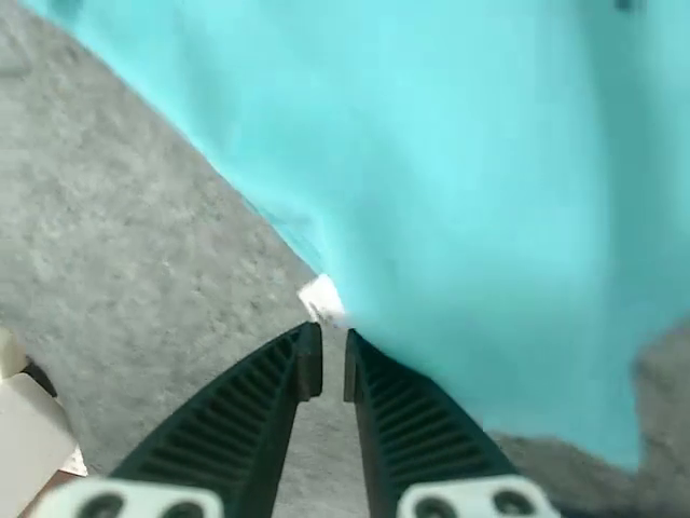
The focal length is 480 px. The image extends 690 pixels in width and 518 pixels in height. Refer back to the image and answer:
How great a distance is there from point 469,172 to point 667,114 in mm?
40

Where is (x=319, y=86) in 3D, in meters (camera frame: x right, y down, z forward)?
(-0.008, -0.040, 0.113)

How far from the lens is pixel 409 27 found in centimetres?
10.0

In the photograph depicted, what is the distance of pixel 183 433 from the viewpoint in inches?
3.50

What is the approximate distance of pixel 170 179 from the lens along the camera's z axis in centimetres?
14.1

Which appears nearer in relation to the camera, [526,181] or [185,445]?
[185,445]

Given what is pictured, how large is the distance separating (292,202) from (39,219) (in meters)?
0.094

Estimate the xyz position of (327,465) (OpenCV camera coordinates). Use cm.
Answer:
(-1.1, 8.3, 19.6)

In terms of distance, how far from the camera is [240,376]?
0.107m

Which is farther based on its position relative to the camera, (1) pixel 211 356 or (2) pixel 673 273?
(1) pixel 211 356

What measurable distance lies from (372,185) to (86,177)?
9.0cm

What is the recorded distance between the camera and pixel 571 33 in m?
0.092

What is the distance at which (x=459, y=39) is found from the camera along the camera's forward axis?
0.324ft

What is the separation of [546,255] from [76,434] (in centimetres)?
21.5

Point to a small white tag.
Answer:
(320, 298)

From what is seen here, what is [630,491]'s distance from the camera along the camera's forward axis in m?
0.155

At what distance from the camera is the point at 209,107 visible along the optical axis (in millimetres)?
125

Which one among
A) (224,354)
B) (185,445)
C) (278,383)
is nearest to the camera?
(185,445)
